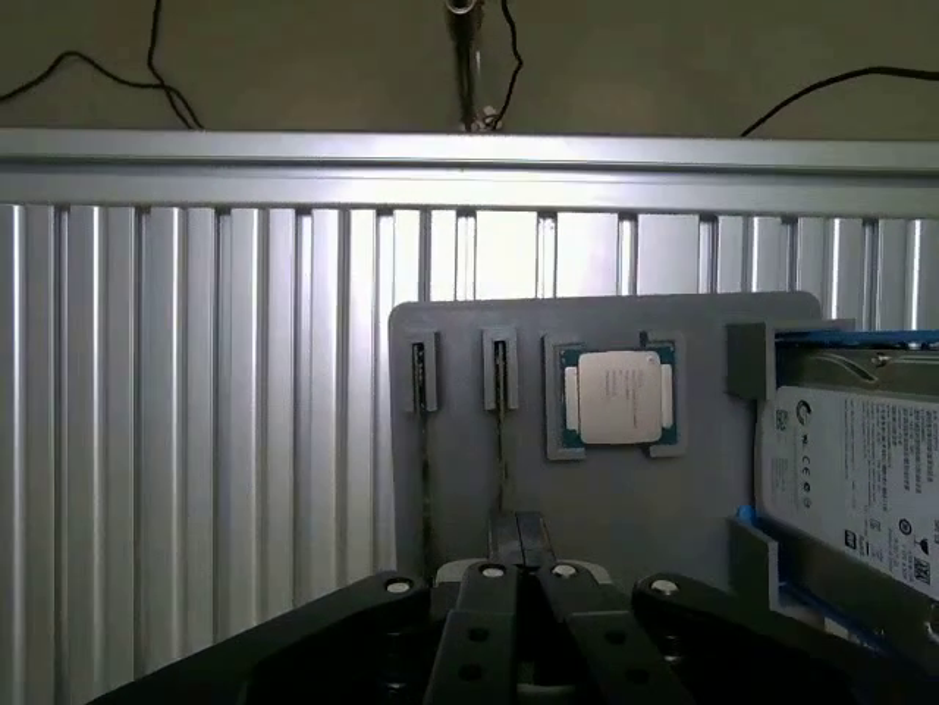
**How far are the hard drive located at (x=848, y=426) and the square silver processor chip located at (x=618, y=381) from each other? A rough figure will do.**
Roughly 0.09 m.

**Is the square silver processor chip located at (x=618, y=381)'s width under 0.019 m?**
no

**Range to the hard drive located at (x=848, y=426)? A rough figure will do.**
It's 0.20 m away.

**Could you estimate how far the square silver processor chip located at (x=618, y=381) is from the camera? A rough figure will do.**
I'd estimate 0.26 m.

